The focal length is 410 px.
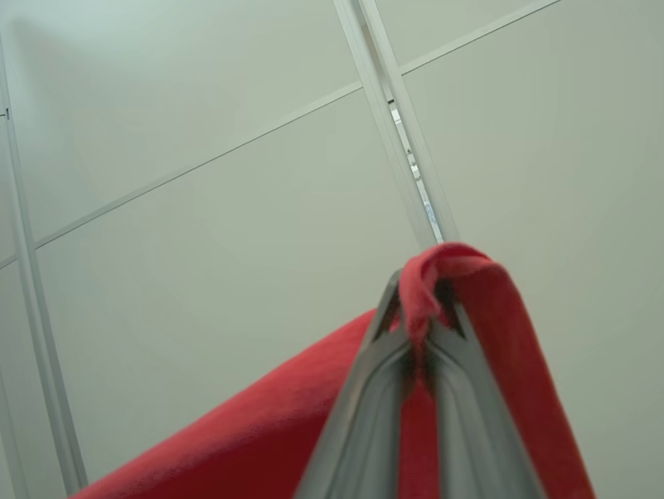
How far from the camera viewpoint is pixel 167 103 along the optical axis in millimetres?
929

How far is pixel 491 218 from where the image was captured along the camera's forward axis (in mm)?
651

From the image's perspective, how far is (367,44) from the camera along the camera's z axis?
0.760 m

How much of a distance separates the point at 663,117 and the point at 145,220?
993mm

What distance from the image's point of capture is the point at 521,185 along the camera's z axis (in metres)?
0.632

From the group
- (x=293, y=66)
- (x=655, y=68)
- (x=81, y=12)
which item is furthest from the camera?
(x=81, y=12)

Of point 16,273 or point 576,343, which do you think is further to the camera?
point 16,273

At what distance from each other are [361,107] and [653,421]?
0.712m

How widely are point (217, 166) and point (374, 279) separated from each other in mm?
403

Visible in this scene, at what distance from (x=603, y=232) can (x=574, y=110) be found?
20.5cm

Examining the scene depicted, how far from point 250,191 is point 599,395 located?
2.360 feet

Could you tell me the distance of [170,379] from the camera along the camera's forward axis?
2.942 feet

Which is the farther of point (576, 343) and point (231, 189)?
point (231, 189)

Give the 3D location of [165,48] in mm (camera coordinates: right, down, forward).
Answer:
(-356, -435, 940)

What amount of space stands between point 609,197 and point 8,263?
129.4 centimetres

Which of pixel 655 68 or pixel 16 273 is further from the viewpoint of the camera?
pixel 16 273

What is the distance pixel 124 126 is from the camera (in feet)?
3.190

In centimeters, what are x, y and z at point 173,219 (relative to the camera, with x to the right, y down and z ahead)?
(-32.3, -6.2, 91.2)

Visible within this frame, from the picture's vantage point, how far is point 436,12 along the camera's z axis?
702 mm

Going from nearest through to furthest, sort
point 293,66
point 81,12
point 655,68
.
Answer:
point 655,68 < point 293,66 < point 81,12

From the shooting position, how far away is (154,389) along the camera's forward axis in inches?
35.87

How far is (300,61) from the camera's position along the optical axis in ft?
2.655

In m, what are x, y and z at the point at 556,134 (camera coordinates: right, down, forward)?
(0.365, -0.188, 0.610)
